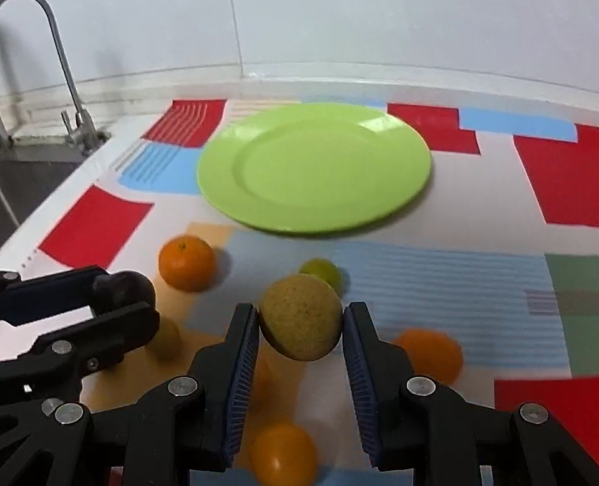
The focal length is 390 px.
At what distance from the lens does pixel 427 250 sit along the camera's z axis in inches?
10.90

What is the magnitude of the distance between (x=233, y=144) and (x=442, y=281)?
0.251m

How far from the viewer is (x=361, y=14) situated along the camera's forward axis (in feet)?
1.230

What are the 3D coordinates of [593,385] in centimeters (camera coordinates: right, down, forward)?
(18.2, 9.4, 17.6)

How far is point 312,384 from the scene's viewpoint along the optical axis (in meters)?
0.210

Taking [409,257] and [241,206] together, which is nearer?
[409,257]

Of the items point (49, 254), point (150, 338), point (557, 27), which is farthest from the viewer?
point (557, 27)

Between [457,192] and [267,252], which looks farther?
[457,192]

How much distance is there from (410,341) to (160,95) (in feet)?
1.571

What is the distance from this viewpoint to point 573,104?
1.172 feet

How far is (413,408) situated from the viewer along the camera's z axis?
7.1 cm

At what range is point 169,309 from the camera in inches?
10.11

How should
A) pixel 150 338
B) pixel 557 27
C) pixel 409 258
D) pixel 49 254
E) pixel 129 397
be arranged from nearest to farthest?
pixel 150 338 → pixel 129 397 → pixel 409 258 → pixel 49 254 → pixel 557 27

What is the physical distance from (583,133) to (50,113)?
0.837m

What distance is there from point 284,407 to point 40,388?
142 millimetres

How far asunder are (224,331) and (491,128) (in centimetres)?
35.9

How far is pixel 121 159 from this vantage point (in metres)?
0.391

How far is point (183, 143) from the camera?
42.8cm

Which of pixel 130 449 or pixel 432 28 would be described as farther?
pixel 432 28

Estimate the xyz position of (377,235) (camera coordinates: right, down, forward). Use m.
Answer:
(0.060, -0.006, 0.293)

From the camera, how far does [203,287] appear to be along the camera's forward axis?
26.9 centimetres

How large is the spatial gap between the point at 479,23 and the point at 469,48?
0.034m

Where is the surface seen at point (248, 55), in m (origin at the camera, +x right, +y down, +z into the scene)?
(-0.066, -0.238, 0.443)
